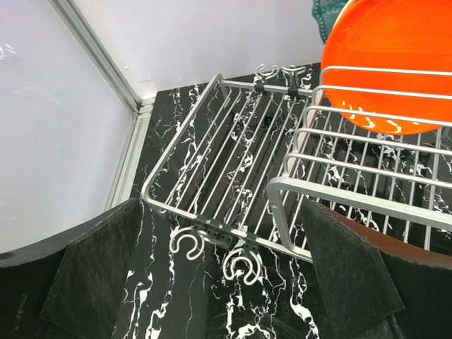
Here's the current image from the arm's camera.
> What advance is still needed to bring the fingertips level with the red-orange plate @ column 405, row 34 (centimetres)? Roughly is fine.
19 centimetres in the pointing direction.
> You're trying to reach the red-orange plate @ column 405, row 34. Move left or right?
Right, I think.
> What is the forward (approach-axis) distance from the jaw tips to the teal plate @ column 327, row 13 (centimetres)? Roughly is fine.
25 centimetres more.
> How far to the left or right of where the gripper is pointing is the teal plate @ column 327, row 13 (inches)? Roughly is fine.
Roughly 4 inches right for the teal plate @ column 327, row 13.
